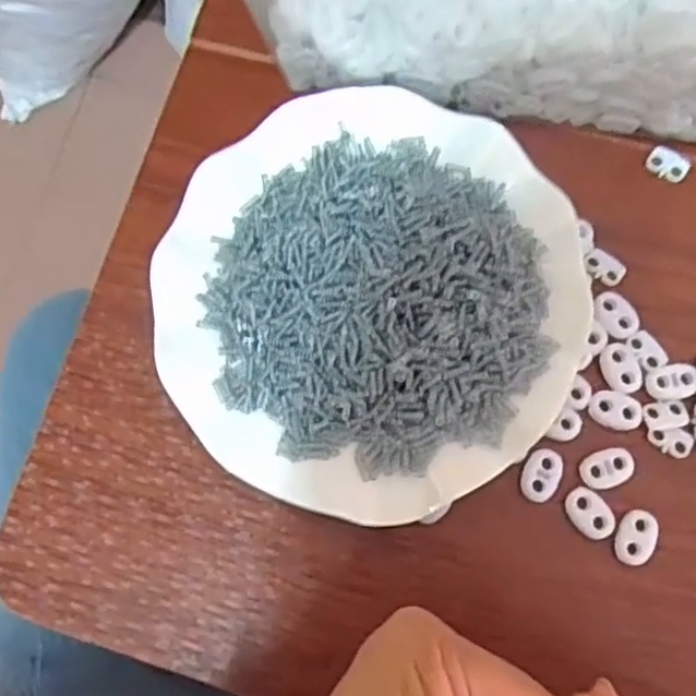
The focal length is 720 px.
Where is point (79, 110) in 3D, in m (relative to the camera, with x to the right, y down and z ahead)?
(-0.357, -0.315, 0.952)

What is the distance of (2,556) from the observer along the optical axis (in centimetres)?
32.2

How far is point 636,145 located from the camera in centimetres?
34.4

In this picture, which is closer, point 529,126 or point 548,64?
point 548,64

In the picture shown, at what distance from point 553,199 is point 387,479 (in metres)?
0.142

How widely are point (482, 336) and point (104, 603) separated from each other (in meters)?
0.201

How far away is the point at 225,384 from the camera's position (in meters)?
0.314

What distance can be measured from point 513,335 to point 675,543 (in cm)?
11.1

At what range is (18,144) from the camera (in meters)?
0.981

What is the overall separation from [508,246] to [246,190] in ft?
0.402

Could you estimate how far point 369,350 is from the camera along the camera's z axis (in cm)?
31.3

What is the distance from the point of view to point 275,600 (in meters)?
0.312

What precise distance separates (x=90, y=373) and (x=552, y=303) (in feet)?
0.706

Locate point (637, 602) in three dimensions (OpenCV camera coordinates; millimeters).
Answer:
(120, 106, 298)

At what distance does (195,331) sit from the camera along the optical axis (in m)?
0.318

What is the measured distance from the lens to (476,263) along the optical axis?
308mm

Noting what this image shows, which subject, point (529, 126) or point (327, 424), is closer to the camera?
point (327, 424)

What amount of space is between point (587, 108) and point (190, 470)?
24.7cm

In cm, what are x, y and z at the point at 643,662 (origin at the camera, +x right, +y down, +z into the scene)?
(12.0, 12.8, 29.2)

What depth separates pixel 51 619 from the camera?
312 millimetres
